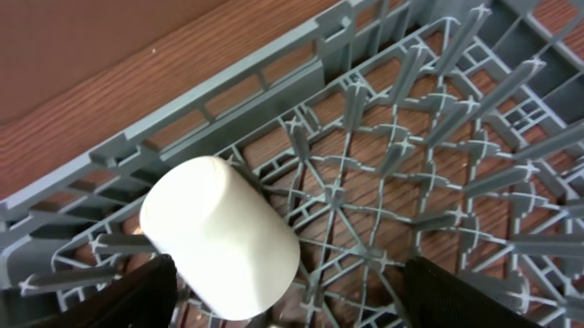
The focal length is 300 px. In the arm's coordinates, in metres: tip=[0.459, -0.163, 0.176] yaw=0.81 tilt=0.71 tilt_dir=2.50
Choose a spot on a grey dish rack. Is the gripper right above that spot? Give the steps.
Grey dish rack: pixel (429, 156)
Where the gripper would land: (310, 255)
Error right in the picture ≈ 0.108 m
Error up in the picture ≈ 0.088 m
Picture right, in the arm's axes = (cos(yaw), sin(yaw)) = (cos(0.81), sin(0.81)) = (0.689, 0.724)
Picture up, in the arm's axes = (-sin(yaw), cos(yaw)) = (-0.724, 0.689)
Move = error right * picture right + error up * picture up = 0.108 * (0.689, 0.724) + 0.088 * (-0.724, 0.689) = (0.011, 0.139) m
New position = tip + move = (0.459, -0.163) + (0.011, 0.139) = (0.470, -0.024) m
Length of the move = sqrt(0.011^2 + 0.139^2) = 0.139 m
Lined up (within 0.02 m)? 0.139 >= 0.02, so no
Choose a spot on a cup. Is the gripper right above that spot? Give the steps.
Cup: pixel (219, 238)
Where the gripper would land: (310, 255)
Error right in the picture ≈ -0.043 m
Error up in the picture ≈ 0.012 m
Picture right, in the arm's axes = (cos(yaw), sin(yaw)) = (cos(0.81), sin(0.81)) = (0.689, 0.724)
Picture up, in the arm's axes = (-sin(yaw), cos(yaw)) = (-0.724, 0.689)
Move = error right * picture right + error up * picture up = -0.043 * (0.689, 0.724) + 0.012 * (-0.724, 0.689) = (-0.038, -0.023) m
New position = tip + move = (0.459, -0.163) + (-0.038, -0.023) = (0.421, -0.186) m
Length of the move = sqrt((-0.038)^2 + (-0.023)^2) = 0.044 m
Lined up (within 0.02 m)? 0.044 >= 0.02, so no
